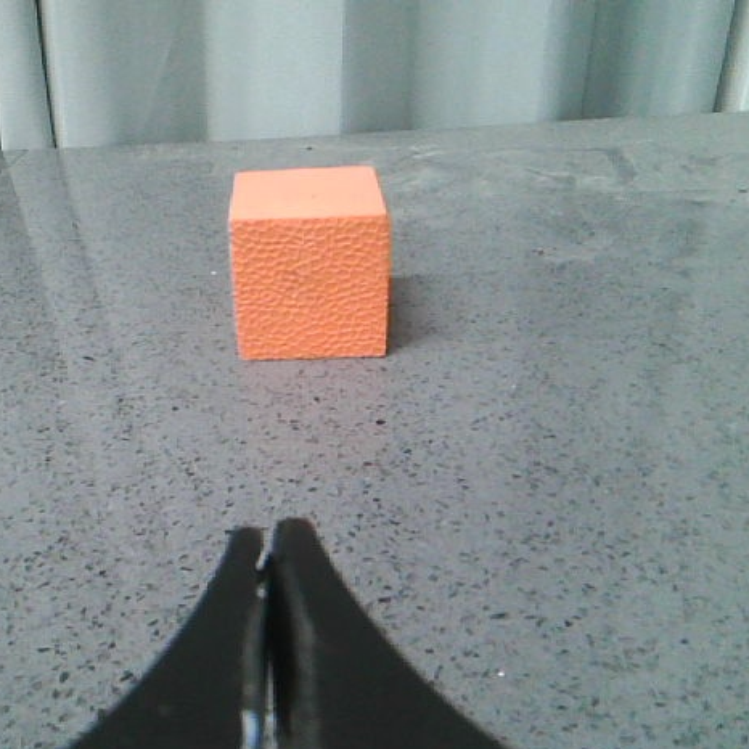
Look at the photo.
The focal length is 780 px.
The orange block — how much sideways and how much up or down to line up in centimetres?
right by 1.4 centimetres, then up by 1.7 centimetres
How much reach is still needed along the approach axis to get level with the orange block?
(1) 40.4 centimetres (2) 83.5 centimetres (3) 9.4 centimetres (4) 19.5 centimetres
4
